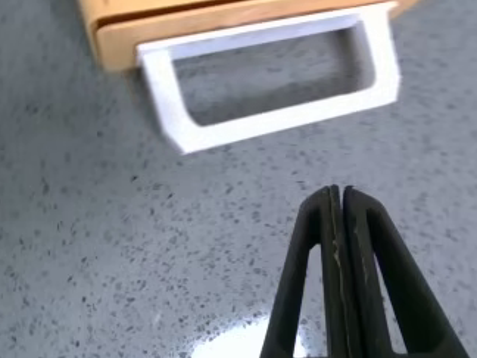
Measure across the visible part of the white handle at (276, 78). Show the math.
Real size ≈ 14.6 cm
Endpoints: (153, 100), (395, 57)
Size in the image = √((395 - 153)² + (100 - 57)²) = 246 px
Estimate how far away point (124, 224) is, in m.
0.28
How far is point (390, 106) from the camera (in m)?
0.34
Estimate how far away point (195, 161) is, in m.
0.29
